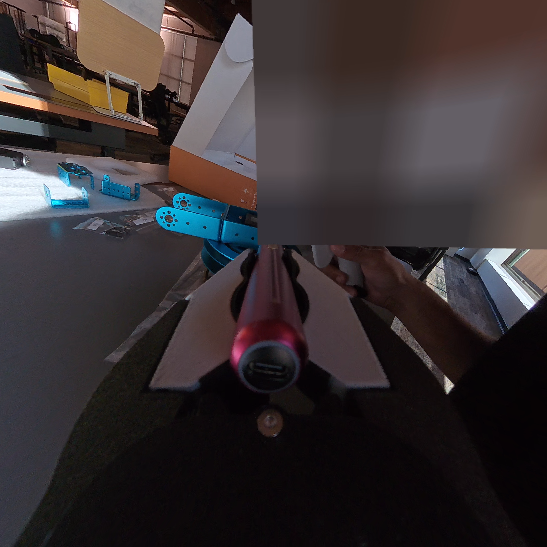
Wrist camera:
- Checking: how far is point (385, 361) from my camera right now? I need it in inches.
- About 2.7 in from the camera.
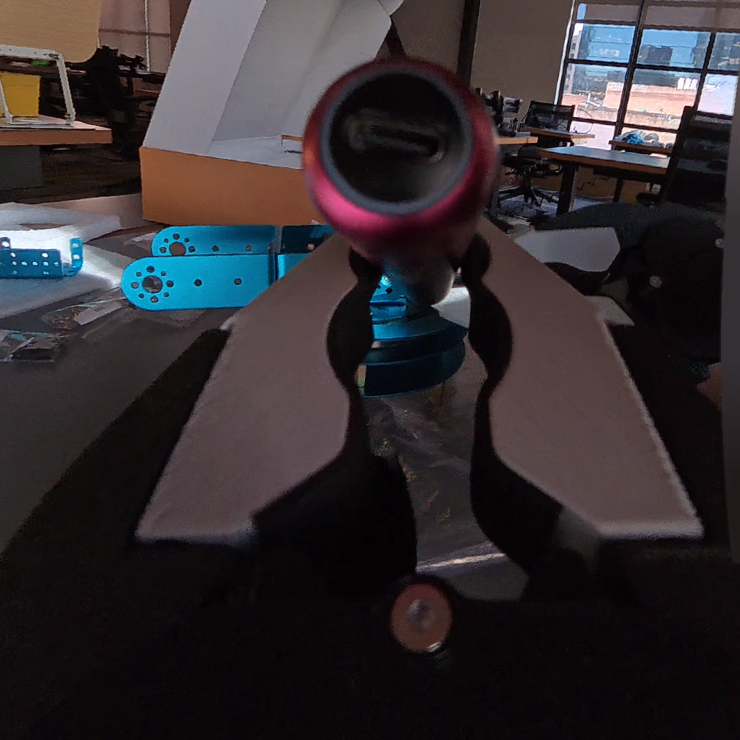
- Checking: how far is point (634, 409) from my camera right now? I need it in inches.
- About 3.0 in from the camera.
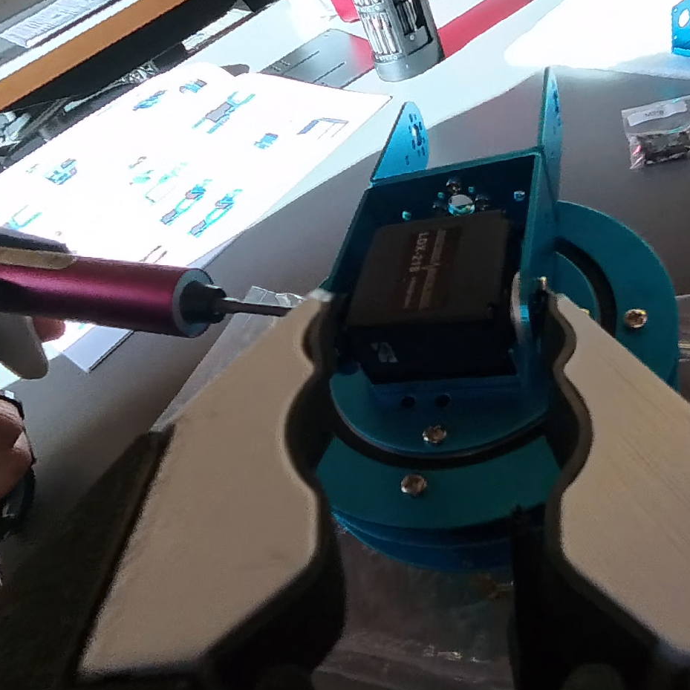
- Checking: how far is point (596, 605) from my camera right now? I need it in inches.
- About 2.5 in from the camera.
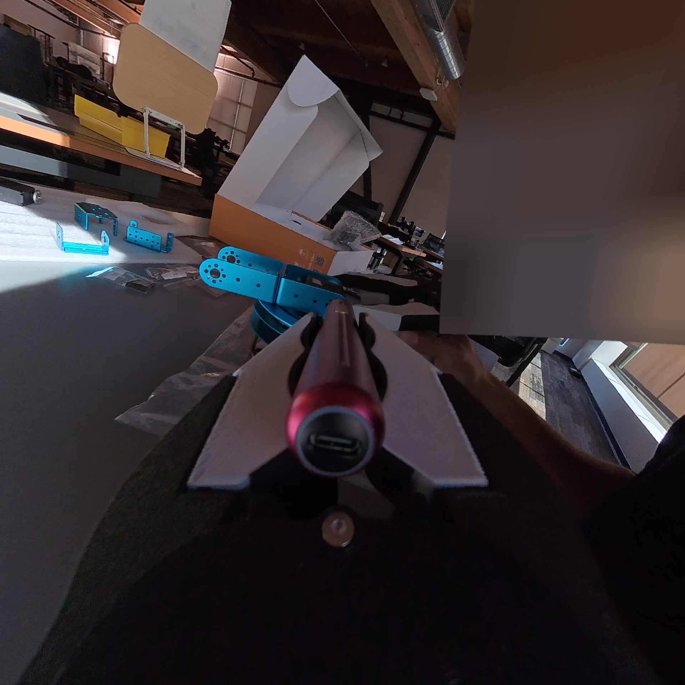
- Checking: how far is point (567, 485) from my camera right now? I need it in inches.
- About 10.7 in from the camera.
